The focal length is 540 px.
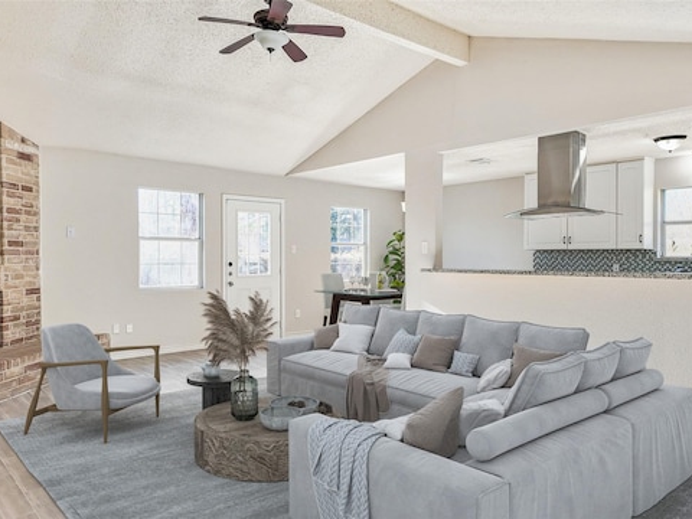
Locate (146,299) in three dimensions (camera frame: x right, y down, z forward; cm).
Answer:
(-252, 50, 672)

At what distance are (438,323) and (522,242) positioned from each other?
14.4 ft

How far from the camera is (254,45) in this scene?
4.98 metres

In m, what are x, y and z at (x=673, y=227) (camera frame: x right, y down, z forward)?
(4.01, -0.40, 6.75)

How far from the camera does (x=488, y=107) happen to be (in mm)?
5341

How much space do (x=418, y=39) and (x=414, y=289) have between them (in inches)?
104

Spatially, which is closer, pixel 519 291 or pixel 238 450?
pixel 238 450

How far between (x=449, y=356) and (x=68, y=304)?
4.44 meters

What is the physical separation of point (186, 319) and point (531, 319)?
433cm

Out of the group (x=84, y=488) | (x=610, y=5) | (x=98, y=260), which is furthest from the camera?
(x=98, y=260)

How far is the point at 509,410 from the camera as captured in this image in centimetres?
232

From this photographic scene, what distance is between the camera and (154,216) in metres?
6.89

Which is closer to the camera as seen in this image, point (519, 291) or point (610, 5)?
point (610, 5)

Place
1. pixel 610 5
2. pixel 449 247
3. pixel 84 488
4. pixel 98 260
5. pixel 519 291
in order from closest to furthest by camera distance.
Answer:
pixel 84 488, pixel 610 5, pixel 519 291, pixel 98 260, pixel 449 247

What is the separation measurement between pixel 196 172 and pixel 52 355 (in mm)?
3812

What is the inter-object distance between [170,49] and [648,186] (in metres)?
5.60

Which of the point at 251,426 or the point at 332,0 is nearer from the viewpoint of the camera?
the point at 251,426

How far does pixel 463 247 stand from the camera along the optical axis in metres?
9.07

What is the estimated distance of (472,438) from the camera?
1.99 m

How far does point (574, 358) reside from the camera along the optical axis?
251cm

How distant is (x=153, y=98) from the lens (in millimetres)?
5466

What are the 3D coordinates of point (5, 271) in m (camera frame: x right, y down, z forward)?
(-3.43, 0.12, 5.32)

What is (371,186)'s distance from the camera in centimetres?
917
